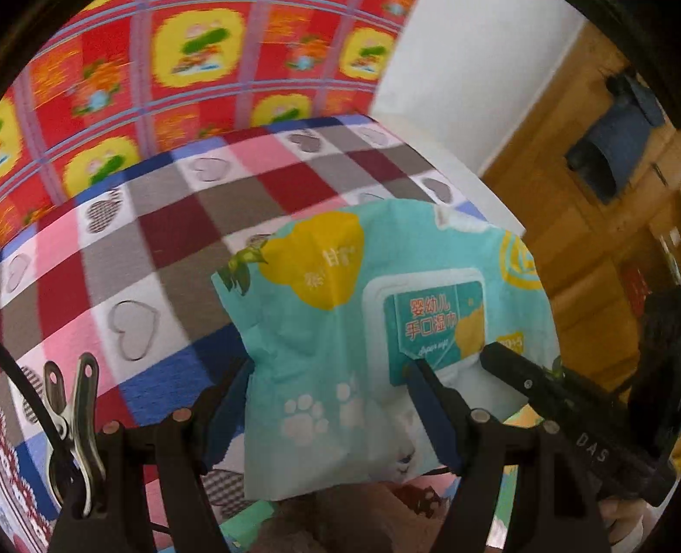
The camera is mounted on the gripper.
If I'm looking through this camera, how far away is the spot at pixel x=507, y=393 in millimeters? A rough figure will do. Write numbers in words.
One hundred thirty-three millimetres.
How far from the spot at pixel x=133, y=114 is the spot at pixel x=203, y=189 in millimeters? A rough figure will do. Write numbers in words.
One hundred fifty-three millimetres.
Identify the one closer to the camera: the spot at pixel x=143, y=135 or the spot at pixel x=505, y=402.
The spot at pixel x=505, y=402.
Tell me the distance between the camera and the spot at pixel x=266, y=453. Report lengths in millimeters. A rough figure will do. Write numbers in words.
Ninety-three millimetres.
